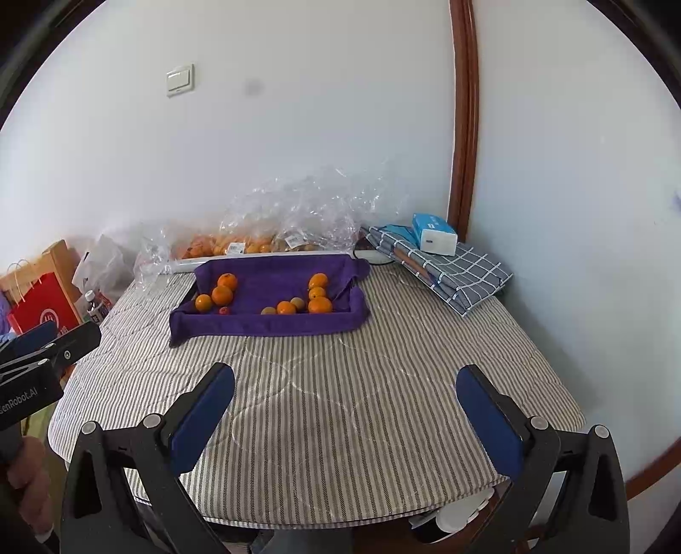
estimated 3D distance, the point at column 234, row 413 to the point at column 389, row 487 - 21 centimeters
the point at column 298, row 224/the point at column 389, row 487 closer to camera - The point at column 389, row 487
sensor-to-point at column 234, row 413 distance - 29 centimeters
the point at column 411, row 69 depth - 52 centimeters
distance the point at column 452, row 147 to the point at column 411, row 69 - 27 centimeters
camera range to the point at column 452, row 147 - 66 centimeters
